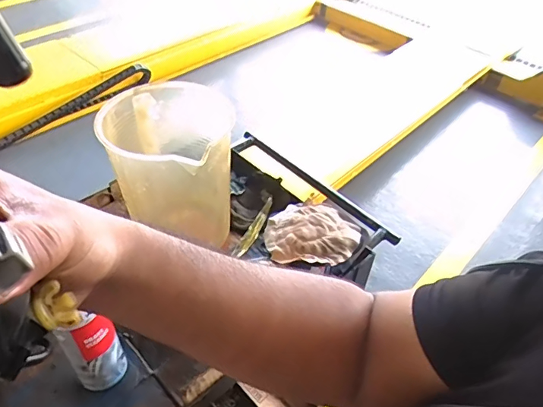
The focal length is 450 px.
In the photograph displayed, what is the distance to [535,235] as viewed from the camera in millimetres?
2383

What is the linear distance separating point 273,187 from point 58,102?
2.04 meters

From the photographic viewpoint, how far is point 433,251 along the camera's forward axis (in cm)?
200.6

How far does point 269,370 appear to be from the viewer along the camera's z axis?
0.31 m

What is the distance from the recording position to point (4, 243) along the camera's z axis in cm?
12.6

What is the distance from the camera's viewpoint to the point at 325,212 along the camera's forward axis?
78.5cm

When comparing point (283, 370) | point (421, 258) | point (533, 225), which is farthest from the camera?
point (533, 225)

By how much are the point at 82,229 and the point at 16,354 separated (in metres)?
0.06

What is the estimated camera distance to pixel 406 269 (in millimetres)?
1925

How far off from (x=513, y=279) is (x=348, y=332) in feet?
0.39

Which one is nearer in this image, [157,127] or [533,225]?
[157,127]

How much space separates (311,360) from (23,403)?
498 mm

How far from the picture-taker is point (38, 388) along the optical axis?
0.62 meters

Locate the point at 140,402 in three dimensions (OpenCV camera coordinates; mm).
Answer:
(-178, 271, 614)

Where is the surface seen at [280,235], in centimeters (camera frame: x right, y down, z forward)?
(1.5, 5.3, 75.0)

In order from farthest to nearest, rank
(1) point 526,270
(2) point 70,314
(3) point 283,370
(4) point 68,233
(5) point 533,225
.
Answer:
(5) point 533,225, (3) point 283,370, (1) point 526,270, (2) point 70,314, (4) point 68,233

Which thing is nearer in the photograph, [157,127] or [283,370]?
[283,370]

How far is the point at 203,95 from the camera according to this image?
0.72 m

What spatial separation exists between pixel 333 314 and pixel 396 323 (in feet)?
0.15

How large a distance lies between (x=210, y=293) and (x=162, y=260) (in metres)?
0.04

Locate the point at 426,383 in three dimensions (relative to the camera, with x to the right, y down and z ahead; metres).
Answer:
(0.105, 0.122, 0.300)

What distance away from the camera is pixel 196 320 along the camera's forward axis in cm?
28.3

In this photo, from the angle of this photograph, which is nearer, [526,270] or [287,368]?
[526,270]
